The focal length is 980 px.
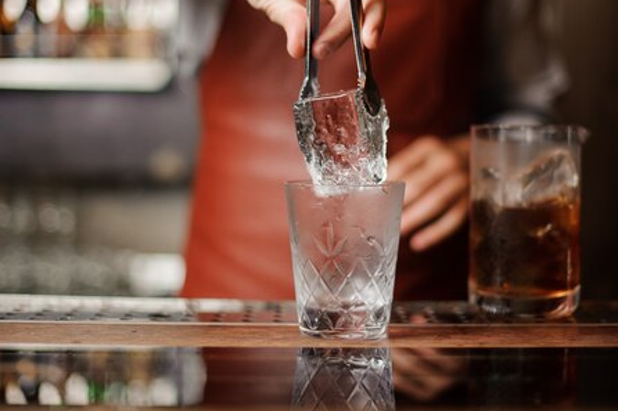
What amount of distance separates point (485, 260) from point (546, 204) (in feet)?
0.29

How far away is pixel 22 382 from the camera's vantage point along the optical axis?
2.47ft

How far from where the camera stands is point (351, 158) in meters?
0.95

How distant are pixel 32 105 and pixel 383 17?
192cm

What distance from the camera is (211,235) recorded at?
1.83 metres

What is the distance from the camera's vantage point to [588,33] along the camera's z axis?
2768 mm

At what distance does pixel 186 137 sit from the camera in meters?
2.77

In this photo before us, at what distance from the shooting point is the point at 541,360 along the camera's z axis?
0.84m

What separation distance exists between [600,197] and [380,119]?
1.99m

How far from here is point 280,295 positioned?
1.74 m

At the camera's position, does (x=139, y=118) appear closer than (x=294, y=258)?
No

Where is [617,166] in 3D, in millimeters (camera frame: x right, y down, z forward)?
(894, -112, 2798)

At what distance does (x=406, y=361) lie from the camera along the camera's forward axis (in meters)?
0.83

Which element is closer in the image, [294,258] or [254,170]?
[294,258]

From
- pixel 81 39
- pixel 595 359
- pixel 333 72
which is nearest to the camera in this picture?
pixel 595 359

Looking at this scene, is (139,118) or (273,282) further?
(139,118)

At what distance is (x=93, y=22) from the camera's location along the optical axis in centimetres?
268

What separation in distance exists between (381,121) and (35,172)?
2020 mm

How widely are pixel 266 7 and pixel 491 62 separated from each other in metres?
0.94

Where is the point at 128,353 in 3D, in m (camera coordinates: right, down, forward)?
(-0.16, 0.13, 0.86)

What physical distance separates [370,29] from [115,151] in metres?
1.84

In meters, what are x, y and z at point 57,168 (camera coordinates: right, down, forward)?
(-0.71, -0.11, 2.81)

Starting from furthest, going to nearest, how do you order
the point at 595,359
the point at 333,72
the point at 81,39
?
the point at 81,39 > the point at 333,72 > the point at 595,359
